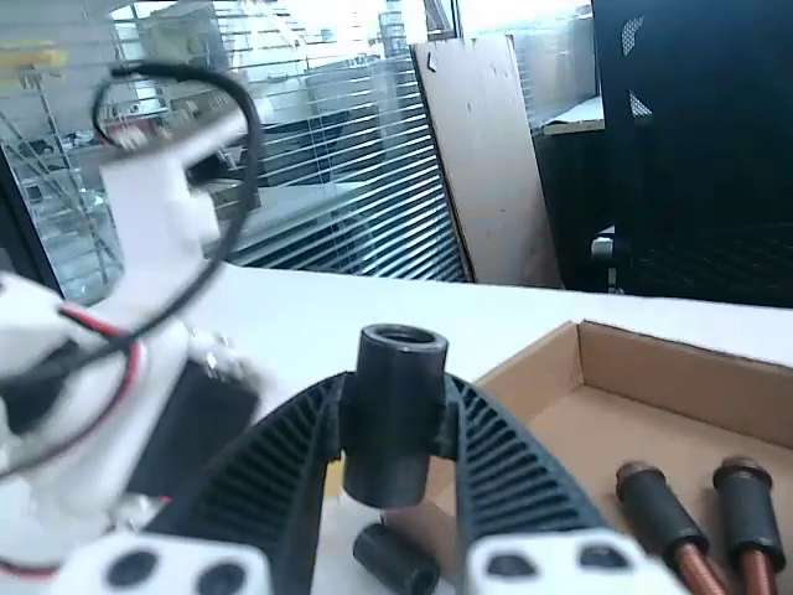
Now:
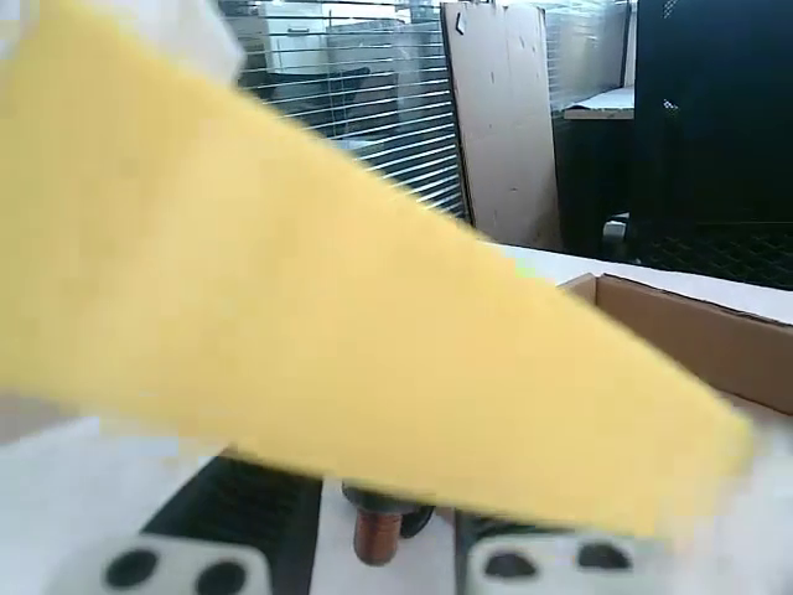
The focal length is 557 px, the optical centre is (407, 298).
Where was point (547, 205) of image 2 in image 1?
[537, 221]
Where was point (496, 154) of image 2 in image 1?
[481, 179]
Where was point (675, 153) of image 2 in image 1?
[650, 170]
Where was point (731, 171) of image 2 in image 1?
[706, 182]
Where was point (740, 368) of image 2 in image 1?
[716, 403]
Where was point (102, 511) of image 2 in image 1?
hidden
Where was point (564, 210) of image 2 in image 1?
[555, 223]
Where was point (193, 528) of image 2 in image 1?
on the gripper
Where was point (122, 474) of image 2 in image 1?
hidden
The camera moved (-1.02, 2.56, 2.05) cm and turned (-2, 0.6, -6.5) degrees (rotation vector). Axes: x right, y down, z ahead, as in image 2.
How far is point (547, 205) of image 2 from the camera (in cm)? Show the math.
Same point in image 1: (537, 221)
Lens distortion: small
Corrected for the turn = (537, 221) rotated by (2, -0.6, 6.5) degrees = (541, 216)
Parallax in y = 216 - 205 = 11 px
Pixels from centre = 216 - 298 = -82 px
Depth = (focal length * move down - pixels from centre * move ahead) / parallax = (557 * 2.56 - (-82) * 2.05) / 11 = (1425.92 - (-168.1)) / 11 = 1594.02 / 11 = 144.9 cm
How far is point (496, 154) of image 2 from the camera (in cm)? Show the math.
Same point in image 1: (481, 179)
Lens distortion: small
Corrected for the turn = (481, 179) rotated by (2, -0.6, 6.5) degrees = (490, 168)
Parallax in y = 168 - 154 = 14 px
Pixels from centre = 168 - 298 = -130 px
Depth = (focal length * move down - pixels from centre * move ahead) / parallax = (557 * 2.56 - (-130) * 2.05) / 14 = (1425.92 - (-266.5)) / 14 = 1692.42 / 14 = 120.9 cm
